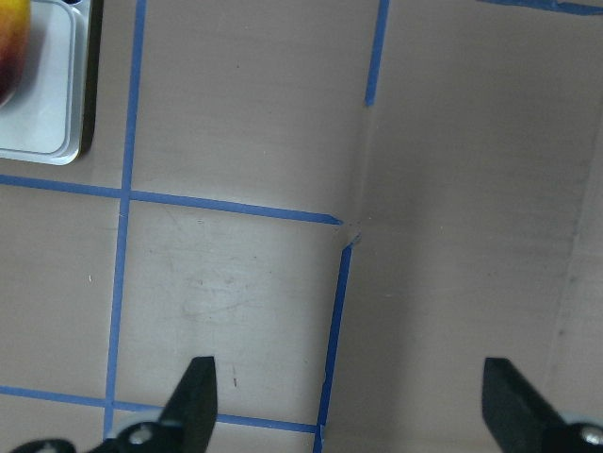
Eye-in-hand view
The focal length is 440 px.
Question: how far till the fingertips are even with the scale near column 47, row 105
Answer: 282 mm.

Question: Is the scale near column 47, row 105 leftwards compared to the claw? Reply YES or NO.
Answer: YES.

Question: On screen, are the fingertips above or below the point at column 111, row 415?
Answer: Above.

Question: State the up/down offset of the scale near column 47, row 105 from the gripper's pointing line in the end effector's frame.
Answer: Up 97 mm.

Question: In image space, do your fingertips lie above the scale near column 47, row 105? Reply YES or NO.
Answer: NO.

